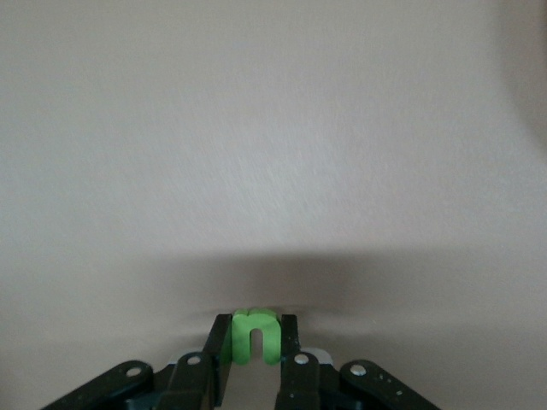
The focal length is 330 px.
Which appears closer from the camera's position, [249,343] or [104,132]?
[249,343]

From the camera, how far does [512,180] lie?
171 millimetres

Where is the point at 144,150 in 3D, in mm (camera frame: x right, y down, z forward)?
(-71, -32, 179)

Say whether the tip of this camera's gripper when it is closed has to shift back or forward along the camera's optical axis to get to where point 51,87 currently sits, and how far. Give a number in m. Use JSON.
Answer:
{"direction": "forward", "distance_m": 0.019}

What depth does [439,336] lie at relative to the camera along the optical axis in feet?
0.555

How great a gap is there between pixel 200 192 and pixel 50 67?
0.111 metres

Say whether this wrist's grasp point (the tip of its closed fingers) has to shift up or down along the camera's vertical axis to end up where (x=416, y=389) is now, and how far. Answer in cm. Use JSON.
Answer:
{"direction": "down", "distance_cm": 3.1}

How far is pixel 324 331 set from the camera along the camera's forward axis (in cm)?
17.2

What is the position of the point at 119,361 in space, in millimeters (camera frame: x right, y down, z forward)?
(-84, 82, 175)

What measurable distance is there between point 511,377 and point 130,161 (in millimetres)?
228

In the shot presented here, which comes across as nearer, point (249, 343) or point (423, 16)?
point (249, 343)

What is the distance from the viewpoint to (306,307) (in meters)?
0.173

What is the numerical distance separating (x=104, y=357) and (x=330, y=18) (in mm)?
219

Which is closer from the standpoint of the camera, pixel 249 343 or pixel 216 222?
pixel 249 343

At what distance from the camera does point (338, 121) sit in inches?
6.93

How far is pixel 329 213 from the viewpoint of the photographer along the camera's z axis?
17.4 centimetres

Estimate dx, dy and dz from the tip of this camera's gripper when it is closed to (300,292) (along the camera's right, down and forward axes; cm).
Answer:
(2.3, -1.8, 0.9)

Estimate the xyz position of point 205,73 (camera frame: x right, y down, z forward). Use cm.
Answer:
(-3.8, -7.4, 18.0)

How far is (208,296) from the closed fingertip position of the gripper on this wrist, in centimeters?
3.2

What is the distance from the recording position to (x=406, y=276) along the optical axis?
0.562 feet

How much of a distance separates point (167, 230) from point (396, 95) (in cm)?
14.2

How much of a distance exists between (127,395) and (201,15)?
0.183 m

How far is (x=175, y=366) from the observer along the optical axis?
11.5 cm

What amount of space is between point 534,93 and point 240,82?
0.155m

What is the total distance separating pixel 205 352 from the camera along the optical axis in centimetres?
12.3
